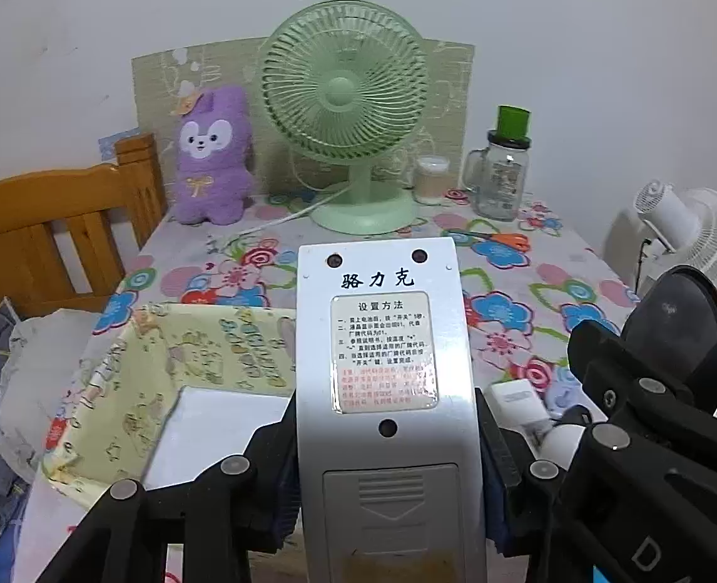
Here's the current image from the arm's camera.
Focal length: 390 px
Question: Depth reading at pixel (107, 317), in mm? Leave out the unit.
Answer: 397

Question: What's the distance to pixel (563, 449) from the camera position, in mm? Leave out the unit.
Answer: 247

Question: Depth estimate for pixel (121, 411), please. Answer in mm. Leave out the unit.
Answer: 218

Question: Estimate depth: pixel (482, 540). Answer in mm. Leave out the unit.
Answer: 73

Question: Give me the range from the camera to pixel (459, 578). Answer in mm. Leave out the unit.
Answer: 70

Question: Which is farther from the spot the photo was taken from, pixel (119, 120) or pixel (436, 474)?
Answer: pixel (119, 120)

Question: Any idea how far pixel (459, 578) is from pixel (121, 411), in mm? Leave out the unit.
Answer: 238

